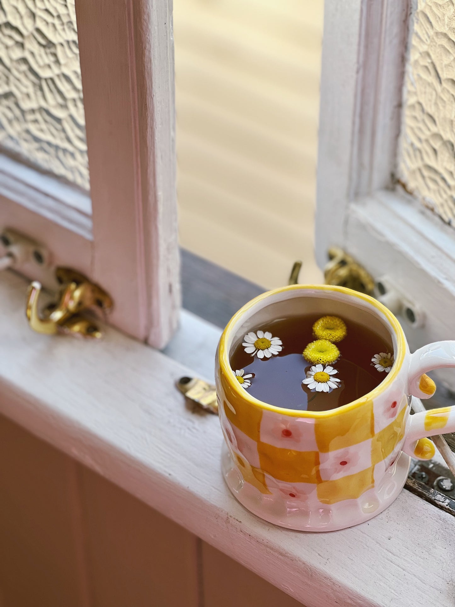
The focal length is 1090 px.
Check which of the metal window latch at (68, 306) and the yellow rim of mug at (313, 414) is farther from the camera.
metal window latch
Measure longest side of the amber tea in mug at (326, 367). Answer in inches. Just the number.
3.1
Now find how far the metal window latch at (68, 306) is from the yellow rim of mug at (313, 414). Answer in inches. Just the number.
9.0
What does the floating daisy at (262, 344) measure lengthwise? Answer in inches. Just the number.
0.8
The yellow rim of mug at (313, 414) — real length? Answer in inches. Just the number.
3.4
